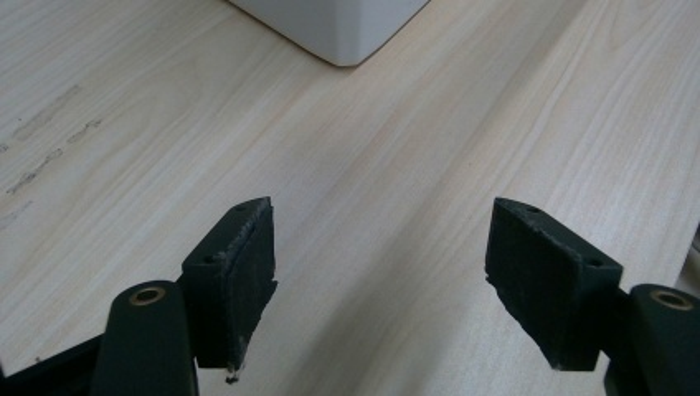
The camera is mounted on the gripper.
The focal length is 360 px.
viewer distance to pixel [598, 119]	18.4 centimetres.
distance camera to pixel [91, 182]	17.1 centimetres.
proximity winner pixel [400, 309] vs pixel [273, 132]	Pixel [400, 309].
